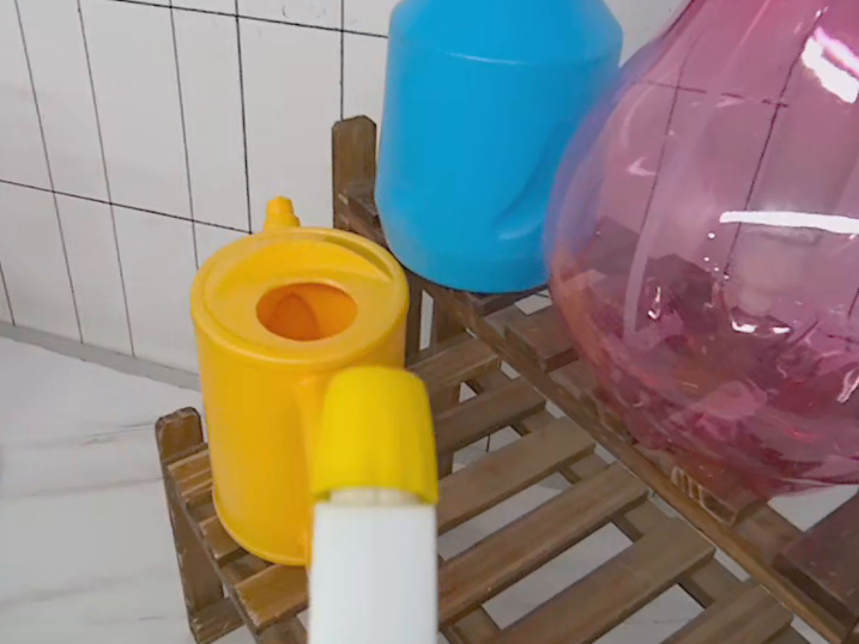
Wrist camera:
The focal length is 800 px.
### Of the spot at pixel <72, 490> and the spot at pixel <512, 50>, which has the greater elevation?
The spot at pixel <512, 50> is higher.

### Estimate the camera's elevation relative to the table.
It's 459 millimeters up.

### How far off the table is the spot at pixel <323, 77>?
Its height is 262 millimeters.

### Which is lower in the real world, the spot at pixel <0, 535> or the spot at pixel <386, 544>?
It's the spot at pixel <0, 535>.

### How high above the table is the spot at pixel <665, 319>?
It's 330 millimeters up.

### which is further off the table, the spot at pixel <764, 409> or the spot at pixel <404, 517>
It's the spot at pixel <404, 517>.

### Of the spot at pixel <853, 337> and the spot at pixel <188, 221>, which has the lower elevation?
It's the spot at pixel <188, 221>.

